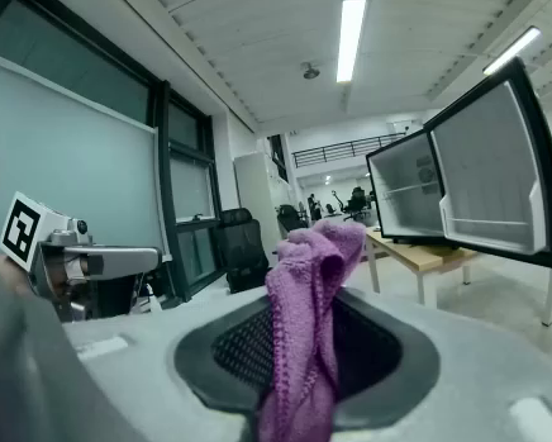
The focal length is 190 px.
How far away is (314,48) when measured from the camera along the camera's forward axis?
1.69 metres

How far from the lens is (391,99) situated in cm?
288.1

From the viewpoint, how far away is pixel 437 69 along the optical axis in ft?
5.89

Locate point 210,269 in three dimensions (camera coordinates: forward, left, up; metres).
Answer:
(2.448, 0.830, -0.615)

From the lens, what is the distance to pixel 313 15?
1215 millimetres

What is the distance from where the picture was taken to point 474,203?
36.2 centimetres

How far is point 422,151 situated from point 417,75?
9.453 feet

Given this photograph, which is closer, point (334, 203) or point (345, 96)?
point (345, 96)

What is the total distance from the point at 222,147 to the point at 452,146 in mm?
2599

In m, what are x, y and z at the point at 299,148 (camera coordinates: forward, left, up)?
(4.079, -0.500, 1.621)

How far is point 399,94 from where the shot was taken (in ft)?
8.73

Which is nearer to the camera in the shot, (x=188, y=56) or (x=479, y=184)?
(x=479, y=184)

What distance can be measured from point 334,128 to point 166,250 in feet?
12.95

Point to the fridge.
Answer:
(408, 188)

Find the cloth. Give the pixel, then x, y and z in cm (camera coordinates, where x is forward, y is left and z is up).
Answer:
[305, 353], at (8.4, -1.2, -6.4)

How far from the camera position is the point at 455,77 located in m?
1.75

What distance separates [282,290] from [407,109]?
14.367ft

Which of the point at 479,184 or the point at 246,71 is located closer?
the point at 479,184

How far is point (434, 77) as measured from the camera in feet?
6.67
